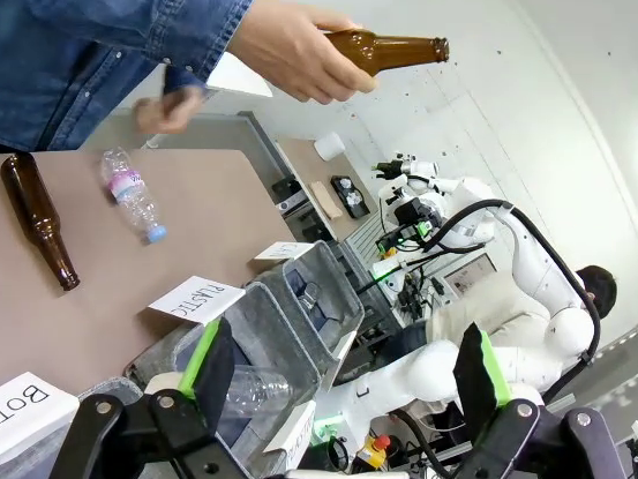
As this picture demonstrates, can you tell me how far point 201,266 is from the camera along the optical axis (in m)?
0.76

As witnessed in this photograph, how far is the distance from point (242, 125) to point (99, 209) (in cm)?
308.6

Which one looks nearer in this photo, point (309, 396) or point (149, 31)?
point (149, 31)

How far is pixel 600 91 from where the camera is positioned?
8.224 ft

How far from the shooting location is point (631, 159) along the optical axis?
2.55 metres

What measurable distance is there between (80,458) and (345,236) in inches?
80.21

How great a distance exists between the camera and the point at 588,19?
215.5 centimetres

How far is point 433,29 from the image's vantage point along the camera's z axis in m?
3.11

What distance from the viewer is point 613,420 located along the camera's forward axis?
243.5 cm

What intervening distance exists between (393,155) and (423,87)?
0.64 metres

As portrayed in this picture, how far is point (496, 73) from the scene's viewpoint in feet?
9.96

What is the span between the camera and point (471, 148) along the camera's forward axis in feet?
10.71

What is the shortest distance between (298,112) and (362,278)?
6.680ft

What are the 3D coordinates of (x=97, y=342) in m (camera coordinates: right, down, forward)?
(-0.291, 0.136, 0.487)

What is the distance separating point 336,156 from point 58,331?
2133 mm

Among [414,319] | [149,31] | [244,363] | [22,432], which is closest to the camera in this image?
[22,432]

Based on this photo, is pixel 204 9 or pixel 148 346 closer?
pixel 204 9

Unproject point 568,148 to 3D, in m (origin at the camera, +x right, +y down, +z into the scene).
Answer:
(2.044, -0.738, 2.958)

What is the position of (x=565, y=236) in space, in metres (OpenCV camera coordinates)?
(2.092, -0.022, 3.128)

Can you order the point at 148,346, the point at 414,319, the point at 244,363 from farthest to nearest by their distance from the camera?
the point at 414,319
the point at 244,363
the point at 148,346

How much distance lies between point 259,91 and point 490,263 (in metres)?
1.99

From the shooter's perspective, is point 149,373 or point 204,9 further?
point 149,373

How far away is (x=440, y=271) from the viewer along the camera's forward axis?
9.489 feet
